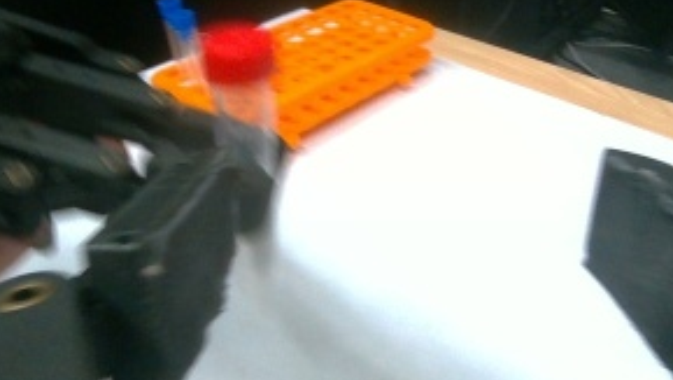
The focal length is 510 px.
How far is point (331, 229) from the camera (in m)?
0.34
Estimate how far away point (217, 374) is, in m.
0.26
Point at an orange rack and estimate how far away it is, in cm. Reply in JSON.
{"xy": [350, 52], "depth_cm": 44.9}
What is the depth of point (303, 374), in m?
0.26
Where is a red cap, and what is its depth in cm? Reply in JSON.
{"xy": [238, 43], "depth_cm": 13.1}
